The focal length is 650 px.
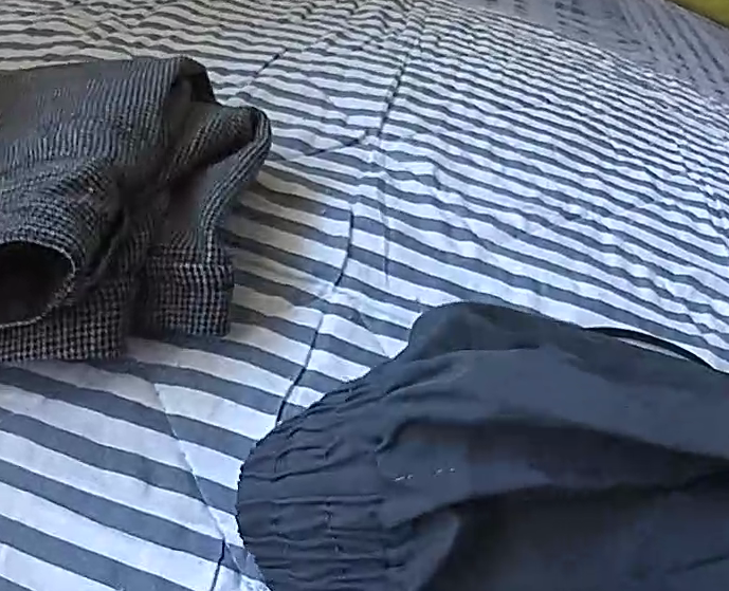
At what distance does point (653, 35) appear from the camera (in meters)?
0.886

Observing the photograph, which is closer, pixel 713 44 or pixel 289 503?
pixel 289 503

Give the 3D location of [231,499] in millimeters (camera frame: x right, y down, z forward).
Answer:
(-53, 80, 248)

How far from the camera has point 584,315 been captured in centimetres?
36.5

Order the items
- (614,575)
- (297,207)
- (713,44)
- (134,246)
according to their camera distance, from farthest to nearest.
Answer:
(713,44) → (297,207) → (134,246) → (614,575)

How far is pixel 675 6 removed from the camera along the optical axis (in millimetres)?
1148

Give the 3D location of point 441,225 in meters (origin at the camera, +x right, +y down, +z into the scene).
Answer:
(0.047, -0.044, 0.398)

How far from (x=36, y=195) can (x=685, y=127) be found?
61.1 cm

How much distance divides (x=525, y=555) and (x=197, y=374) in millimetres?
167

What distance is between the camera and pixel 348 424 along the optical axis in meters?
0.198

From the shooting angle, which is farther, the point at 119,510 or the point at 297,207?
the point at 297,207

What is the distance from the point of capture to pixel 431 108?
51.1cm

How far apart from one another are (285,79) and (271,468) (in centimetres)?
37.8

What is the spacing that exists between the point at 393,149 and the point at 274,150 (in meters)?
0.082

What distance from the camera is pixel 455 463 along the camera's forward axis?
18.5 centimetres

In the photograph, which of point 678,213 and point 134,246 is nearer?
point 134,246

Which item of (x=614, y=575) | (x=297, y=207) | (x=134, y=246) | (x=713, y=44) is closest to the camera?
(x=614, y=575)

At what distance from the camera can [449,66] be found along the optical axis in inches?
22.81

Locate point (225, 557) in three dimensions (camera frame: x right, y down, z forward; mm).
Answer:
(-52, 99, 230)

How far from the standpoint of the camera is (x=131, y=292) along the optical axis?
0.271 m

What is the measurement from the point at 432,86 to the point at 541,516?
0.434 m

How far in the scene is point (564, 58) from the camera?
0.672 metres

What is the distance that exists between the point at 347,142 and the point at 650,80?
455 mm
